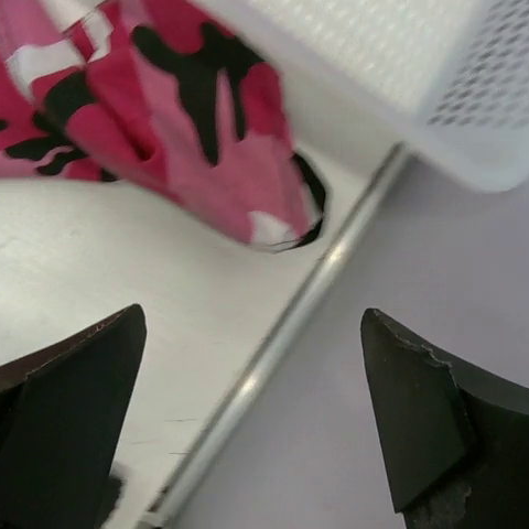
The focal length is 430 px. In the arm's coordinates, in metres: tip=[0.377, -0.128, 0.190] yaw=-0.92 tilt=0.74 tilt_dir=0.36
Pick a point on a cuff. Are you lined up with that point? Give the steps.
Cuff: pixel (227, 165)
Where the gripper would land if it went straight down: (199, 249)
Error right in the image: about 0.018 m
Error up in the image: about 0.059 m
Image right, in the arm's axes = (cos(yaw), sin(yaw)) = (cos(-0.92), sin(-0.92)) = (0.606, -0.796)
Image up, in the arm's axes = (-sin(yaw), cos(yaw)) = (0.796, 0.606)
Move = error right * image right + error up * image up = 0.018 * (0.606, -0.796) + 0.059 * (0.796, 0.606) = (0.058, 0.021) m
Target = tip + move = (0.377, -0.128) + (0.058, 0.021) = (0.435, -0.107) m
Length of the move = sqrt(0.058^2 + 0.021^2) = 0.062 m
Lined up (within 0.02 m)? 0.062 >= 0.02, so no
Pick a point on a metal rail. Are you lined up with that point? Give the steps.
Metal rail: pixel (281, 343)
Where the gripper would land if it went straight down: (199, 249)
Error right in the image: about 0.068 m
Error up in the image: about -0.084 m
Image right, in the arm's axes = (cos(yaw), sin(yaw)) = (cos(-0.92), sin(-0.92)) = (0.606, -0.796)
Image up, in the arm's axes = (-sin(yaw), cos(yaw)) = (0.796, 0.606)
Move = error right * image right + error up * image up = 0.068 * (0.606, -0.796) + (-0.084) * (0.796, 0.606) = (-0.026, -0.105) m
Target = tip + move = (0.377, -0.128) + (-0.026, -0.105) = (0.351, -0.233) m
Length of the move = sqrt((-0.026)^2 + (-0.105)^2) = 0.108 m
Lined up (within 0.02 m)? 0.108 >= 0.02, so no
